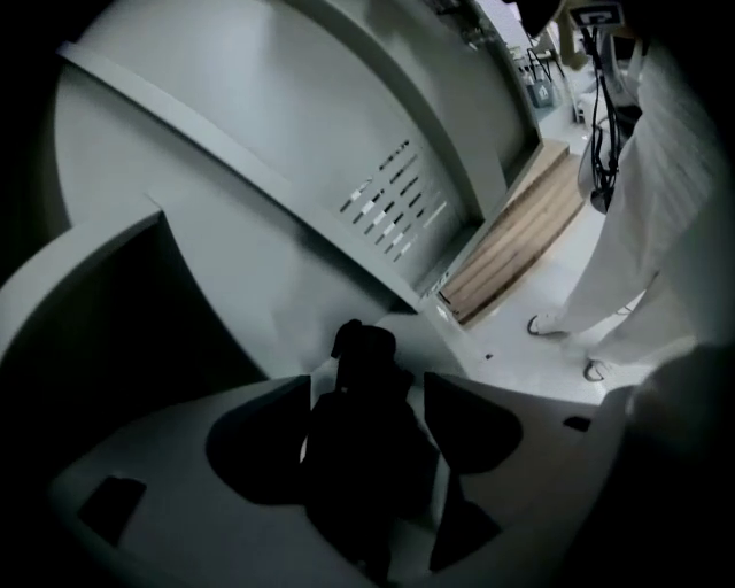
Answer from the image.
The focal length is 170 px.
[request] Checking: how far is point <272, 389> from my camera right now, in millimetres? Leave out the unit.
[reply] 56
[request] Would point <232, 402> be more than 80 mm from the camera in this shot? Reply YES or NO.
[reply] NO
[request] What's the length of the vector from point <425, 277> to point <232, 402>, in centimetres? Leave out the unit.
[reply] 16.2
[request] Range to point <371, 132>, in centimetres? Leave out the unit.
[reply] 8.9
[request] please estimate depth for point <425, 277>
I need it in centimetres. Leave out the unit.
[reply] 16.0
